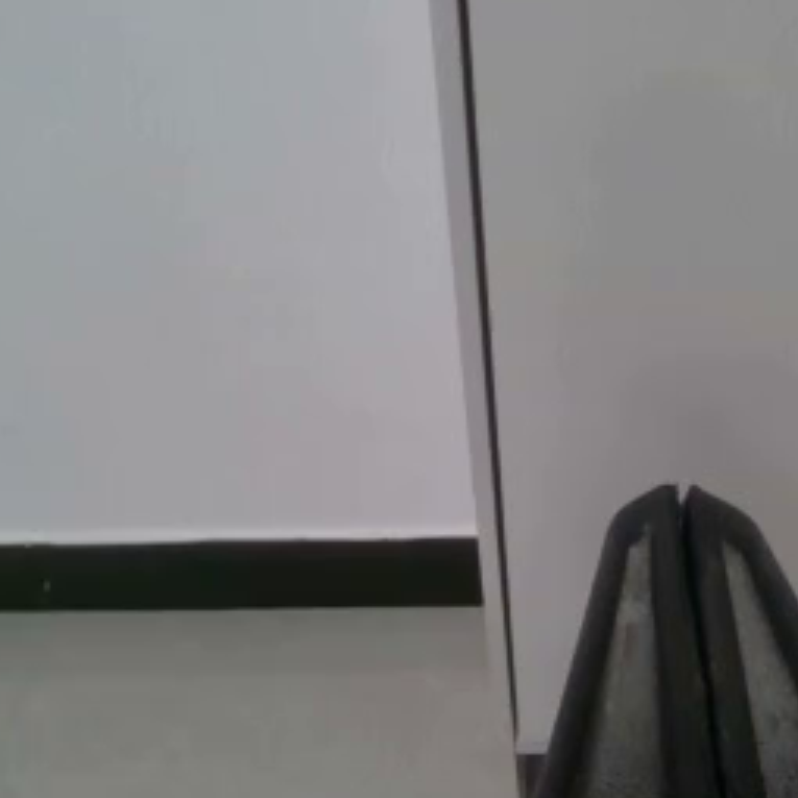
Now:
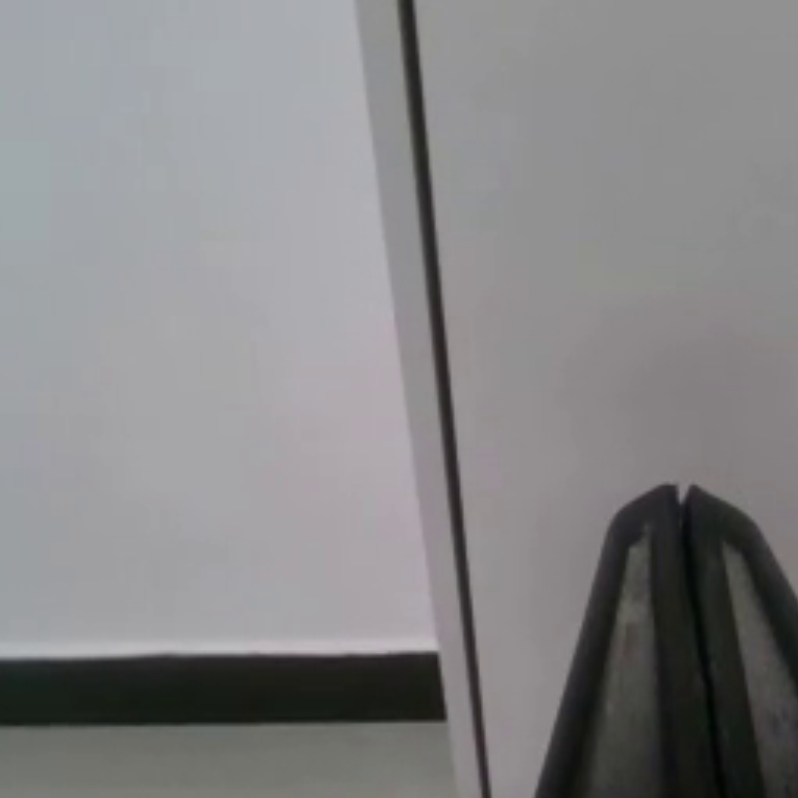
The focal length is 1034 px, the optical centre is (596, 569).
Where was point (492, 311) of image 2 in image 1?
[532, 132]
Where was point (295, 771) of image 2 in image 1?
[332, 643]
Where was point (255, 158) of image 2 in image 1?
[312, 80]
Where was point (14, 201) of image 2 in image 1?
[108, 119]
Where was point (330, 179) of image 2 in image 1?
[375, 99]
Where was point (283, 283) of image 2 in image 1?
[332, 191]
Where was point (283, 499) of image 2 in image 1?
[326, 390]
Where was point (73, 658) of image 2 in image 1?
[136, 543]
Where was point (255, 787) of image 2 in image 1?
[297, 656]
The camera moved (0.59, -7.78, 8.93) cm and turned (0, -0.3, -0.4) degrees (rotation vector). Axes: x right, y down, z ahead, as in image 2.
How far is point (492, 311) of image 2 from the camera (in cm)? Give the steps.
Match in image 1: (532, 132)
Lens distortion: small
Corrected for the turn = (532, 132) rotated by (0, 0.3, 0.4) degrees = (540, 132)
Parallax in y = 132 - 311 = -179 px
Pixels from centre = 132 - 569 = -437 px
Depth = (focal length * move down - pixels from centre * move ahead) / parallax = (1034 * (-7.78) - (-437) * 8.93) / (-179) = (-8044.52 - (-3902.41)) / (-179) = -4142.11 / (-179) = 23.1 cm
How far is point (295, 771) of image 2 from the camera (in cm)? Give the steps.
Match in image 1: (332, 643)
Lens distortion: small
Corrected for the turn = (332, 643) rotated by (0, 0.3, 0.4) degrees = (337, 641)
Parallax in y = 641 - 771 = -130 px
Pixels from centre = 641 - 569 = 72 px
Depth = (focal length * move down - pixels from centre * move ahead) / parallax = (1034 * (-7.78) - 72 * 8.93) / (-130) = (-8044.52 - 642.96) / (-130) = -8687.48 / (-130) = 66.8 cm
